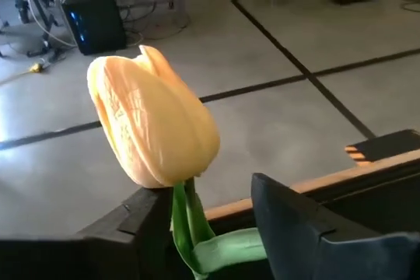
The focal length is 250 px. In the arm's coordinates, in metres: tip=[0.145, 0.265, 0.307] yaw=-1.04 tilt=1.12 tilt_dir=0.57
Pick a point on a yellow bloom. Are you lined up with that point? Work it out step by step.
Yellow bloom: pixel (153, 117)
Spot straight below the gripper: (215, 186)
Offset right in the picture ~ -0.021 m
Offset up in the picture ~ 0.009 m
Picture right, in the arm's axes = (cos(yaw), sin(yaw)) = (cos(-1.04), sin(-1.04)) = (0.506, -0.862)
Picture up, in the arm's axes = (-sin(yaw), cos(yaw)) = (0.862, 0.506)
Move = offset right * picture right + offset up * picture up = -0.021 * (0.506, -0.862) + 0.009 * (0.862, 0.506) = (-0.003, 0.023) m
Target = tip + move = (0.145, 0.265) + (-0.003, 0.023) = (0.142, 0.288) m
Distance to move = sqrt((-0.003)**2 + 0.023**2) = 0.023 m
Lined up (within 0.02 m)? 0.023 >= 0.02, so no
